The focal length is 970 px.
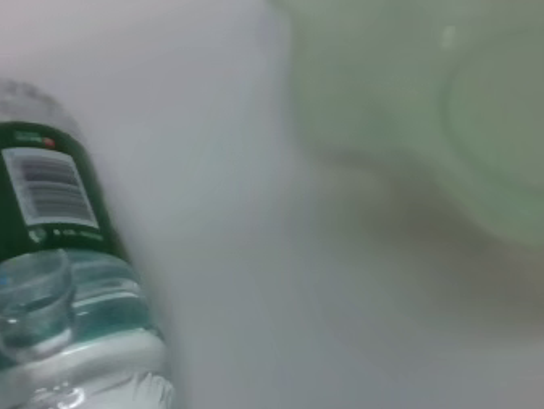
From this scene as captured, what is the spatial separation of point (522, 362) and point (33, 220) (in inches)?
6.07

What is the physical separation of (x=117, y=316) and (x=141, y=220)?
0.087 meters

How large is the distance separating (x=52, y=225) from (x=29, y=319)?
0.096ft

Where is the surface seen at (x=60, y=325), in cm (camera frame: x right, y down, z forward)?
(-5.6, 3.2, 26.1)

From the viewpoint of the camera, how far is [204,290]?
0.331m

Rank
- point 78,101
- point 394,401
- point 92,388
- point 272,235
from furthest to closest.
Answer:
point 78,101
point 272,235
point 394,401
point 92,388

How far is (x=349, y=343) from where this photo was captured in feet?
1.025

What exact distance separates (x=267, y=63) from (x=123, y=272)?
5.85 inches

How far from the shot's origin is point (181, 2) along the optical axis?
43.3 centimetres

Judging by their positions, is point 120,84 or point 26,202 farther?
point 120,84

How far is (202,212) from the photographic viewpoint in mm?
353

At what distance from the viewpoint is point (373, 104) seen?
382 mm

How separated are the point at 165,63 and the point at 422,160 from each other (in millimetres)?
117

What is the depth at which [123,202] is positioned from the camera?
359mm

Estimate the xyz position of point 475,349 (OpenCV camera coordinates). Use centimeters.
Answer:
(6.5, 4.6, 30.8)

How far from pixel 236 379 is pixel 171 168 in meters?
0.095

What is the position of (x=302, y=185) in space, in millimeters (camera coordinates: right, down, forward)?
(11, -7, 359)

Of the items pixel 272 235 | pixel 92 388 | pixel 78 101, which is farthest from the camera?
pixel 78 101

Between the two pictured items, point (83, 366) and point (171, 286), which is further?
point (171, 286)

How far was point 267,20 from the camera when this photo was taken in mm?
421

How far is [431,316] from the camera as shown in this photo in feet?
1.041

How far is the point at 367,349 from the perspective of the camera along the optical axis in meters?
0.311

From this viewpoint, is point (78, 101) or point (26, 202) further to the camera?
point (78, 101)
